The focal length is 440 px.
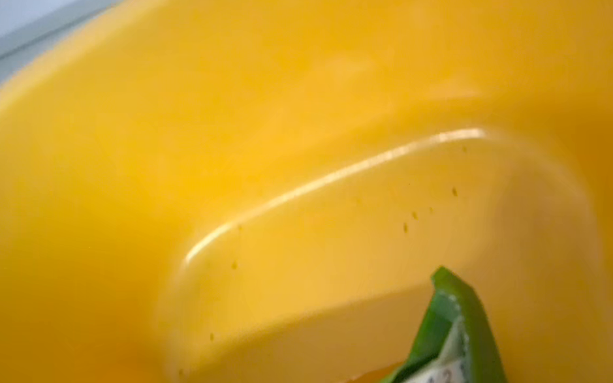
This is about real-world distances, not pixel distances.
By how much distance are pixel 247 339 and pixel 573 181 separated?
99 millimetres

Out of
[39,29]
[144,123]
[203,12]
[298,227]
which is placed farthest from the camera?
[39,29]

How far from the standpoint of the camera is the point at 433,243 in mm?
113

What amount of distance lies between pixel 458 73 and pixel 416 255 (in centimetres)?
4.4

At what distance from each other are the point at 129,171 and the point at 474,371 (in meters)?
0.095

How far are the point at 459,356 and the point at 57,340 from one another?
0.352 feet

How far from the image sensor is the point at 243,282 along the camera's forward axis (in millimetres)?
138

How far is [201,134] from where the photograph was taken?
0.117 metres

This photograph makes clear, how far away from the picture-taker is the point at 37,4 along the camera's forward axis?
0.258 metres

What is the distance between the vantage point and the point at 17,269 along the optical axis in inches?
4.69

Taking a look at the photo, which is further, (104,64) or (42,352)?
(42,352)

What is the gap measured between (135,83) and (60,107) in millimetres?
17

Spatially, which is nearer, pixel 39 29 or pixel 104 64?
pixel 104 64

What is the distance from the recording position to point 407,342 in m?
0.109

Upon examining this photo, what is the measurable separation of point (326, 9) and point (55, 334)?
0.105 meters

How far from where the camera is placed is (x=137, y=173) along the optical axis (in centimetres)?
12.3

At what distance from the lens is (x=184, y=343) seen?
5.60 inches

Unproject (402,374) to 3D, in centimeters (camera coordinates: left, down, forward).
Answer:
(-2.1, 3.7, 8.8)

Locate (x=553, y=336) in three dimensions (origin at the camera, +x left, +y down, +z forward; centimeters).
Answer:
(-5.9, 3.2, 9.4)

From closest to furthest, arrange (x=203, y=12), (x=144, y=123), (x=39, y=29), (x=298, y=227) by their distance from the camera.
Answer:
(x=203, y=12), (x=144, y=123), (x=298, y=227), (x=39, y=29)

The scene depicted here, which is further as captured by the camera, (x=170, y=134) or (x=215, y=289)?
(x=215, y=289)

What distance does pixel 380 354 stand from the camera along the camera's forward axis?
0.112 m

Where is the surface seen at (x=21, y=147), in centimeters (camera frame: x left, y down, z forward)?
(6.1, -0.8, 11.0)
